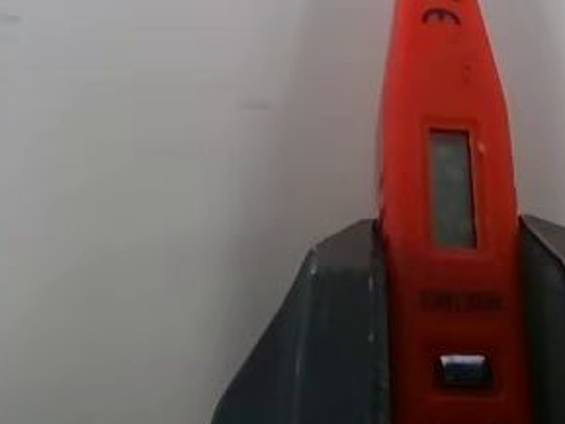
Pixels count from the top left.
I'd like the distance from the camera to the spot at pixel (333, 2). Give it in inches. 4.9 in
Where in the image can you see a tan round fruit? I'd need a view that shows the tan round fruit, and this one doesn't.
